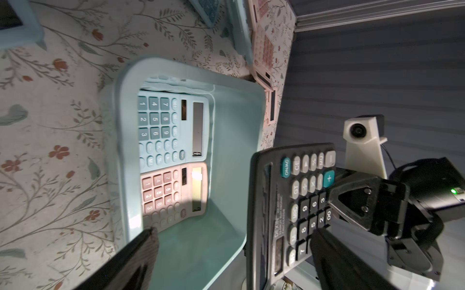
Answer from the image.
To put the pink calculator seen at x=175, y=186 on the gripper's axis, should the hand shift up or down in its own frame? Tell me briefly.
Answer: Move down.
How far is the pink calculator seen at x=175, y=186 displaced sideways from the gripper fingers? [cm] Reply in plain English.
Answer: Roughly 10.6 cm to the left for the pink calculator seen at x=175, y=186.
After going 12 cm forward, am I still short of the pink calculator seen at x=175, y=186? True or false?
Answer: true
